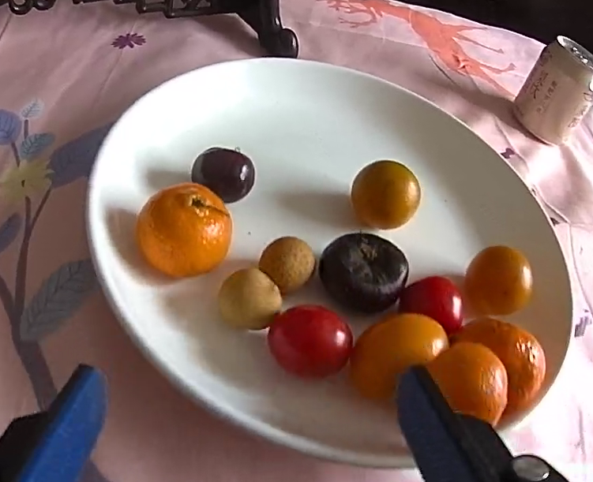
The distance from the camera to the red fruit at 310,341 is 0.180 m.
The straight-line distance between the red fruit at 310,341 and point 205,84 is 0.166 m.
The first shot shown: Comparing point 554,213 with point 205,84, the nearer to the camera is point 205,84.
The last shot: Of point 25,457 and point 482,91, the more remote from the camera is point 482,91.
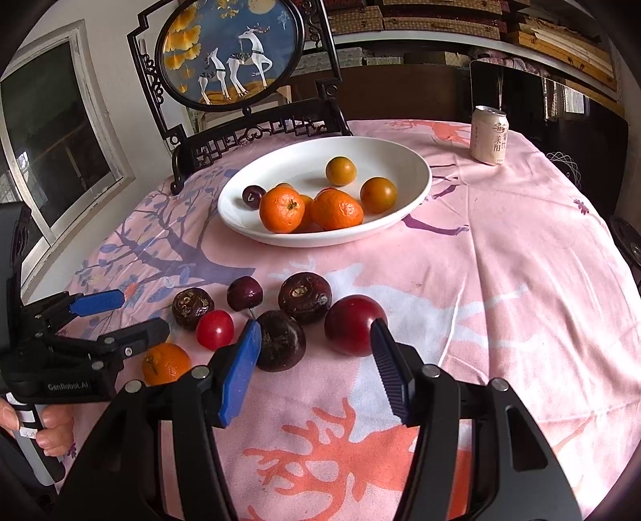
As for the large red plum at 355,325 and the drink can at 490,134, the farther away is the drink can.
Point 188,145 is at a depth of 0.446 m.
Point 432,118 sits 0.862 m from the camera.
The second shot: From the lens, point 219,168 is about 0.464 m away.
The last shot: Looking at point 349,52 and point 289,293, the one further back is point 349,52.
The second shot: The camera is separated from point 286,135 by 0.535 m.
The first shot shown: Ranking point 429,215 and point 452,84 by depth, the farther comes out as point 452,84.
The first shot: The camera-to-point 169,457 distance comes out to 0.166 m.
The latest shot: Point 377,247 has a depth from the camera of 0.216 m.
